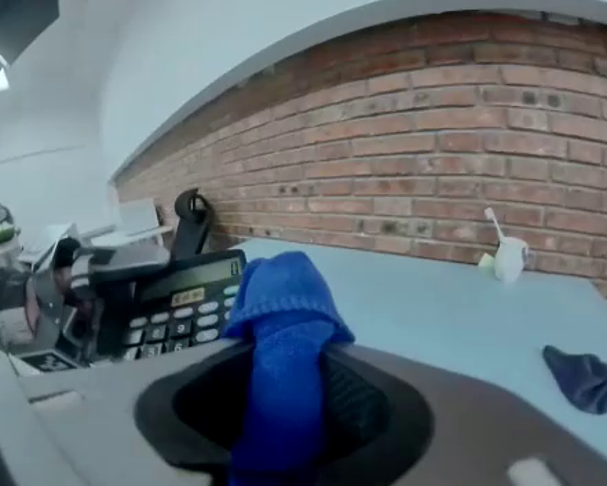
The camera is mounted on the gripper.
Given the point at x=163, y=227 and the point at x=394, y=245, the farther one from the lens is the point at x=163, y=227.
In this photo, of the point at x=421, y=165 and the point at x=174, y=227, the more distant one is the point at x=174, y=227.
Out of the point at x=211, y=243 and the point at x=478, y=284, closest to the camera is the point at x=478, y=284.
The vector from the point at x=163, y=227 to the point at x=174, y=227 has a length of 0.13 meters.
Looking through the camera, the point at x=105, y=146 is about 2.01 meters away.
